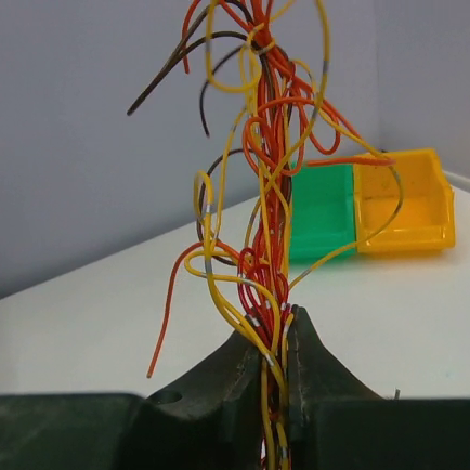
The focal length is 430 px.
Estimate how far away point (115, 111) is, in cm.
61.7
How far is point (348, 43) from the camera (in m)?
0.752
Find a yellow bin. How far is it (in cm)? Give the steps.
Location: (423, 226)
Edges: (354, 203), (452, 198)
Span in the image = sqrt((452 - 354)^2 + (203 - 198)^2) = 98 px
Physical span ≈ 11.9 cm
Distance = focal length * physical span / span in the image = 430 * 11.9 / 98 = 52.2 cm
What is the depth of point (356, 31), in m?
0.750
